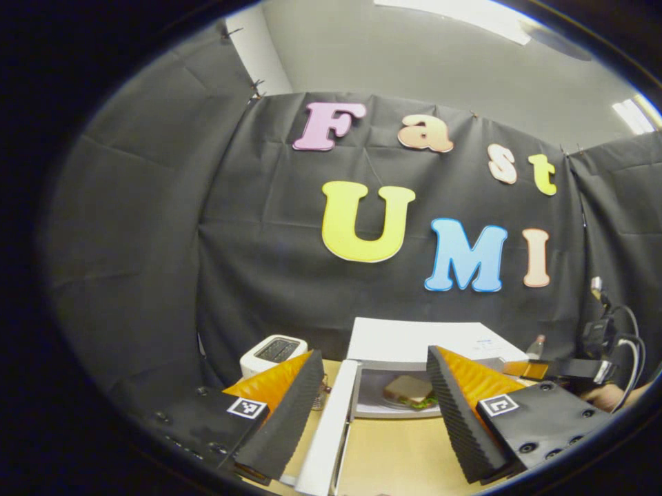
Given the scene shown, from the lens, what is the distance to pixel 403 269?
30.76 inches

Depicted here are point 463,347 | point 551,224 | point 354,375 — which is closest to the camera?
point 354,375

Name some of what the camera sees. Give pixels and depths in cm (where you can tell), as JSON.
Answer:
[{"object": "wooden bench", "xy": [389, 458]}, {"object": "microwave oven", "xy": [413, 340], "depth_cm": 46.9}]

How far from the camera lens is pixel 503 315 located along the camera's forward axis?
705 millimetres

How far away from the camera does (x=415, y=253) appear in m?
0.78

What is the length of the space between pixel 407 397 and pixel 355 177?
87.5 centimetres

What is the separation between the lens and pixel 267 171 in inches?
33.86

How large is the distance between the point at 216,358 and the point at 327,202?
957 millimetres

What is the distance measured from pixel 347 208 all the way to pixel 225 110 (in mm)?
832

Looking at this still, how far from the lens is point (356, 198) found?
2.693ft

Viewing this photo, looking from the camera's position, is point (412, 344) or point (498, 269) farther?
point (498, 269)

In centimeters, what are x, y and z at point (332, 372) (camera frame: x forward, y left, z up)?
(66.9, 1.8, -49.7)

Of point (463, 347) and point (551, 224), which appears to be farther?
point (551, 224)

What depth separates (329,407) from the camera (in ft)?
0.80

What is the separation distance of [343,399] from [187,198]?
88.2 cm

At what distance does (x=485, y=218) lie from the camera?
2.464 ft

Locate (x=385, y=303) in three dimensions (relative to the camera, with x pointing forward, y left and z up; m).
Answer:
(0.775, -0.196, -0.235)

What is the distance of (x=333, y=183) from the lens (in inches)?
32.85
